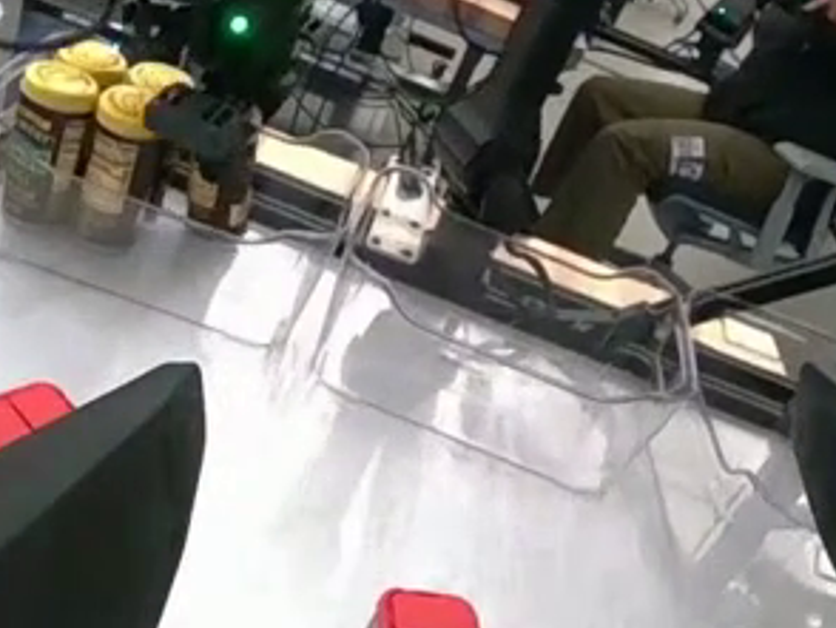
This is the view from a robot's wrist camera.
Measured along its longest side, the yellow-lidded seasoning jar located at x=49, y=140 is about one hundred twelve millimetres.
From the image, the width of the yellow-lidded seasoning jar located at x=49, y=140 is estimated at forty-eight millimetres.
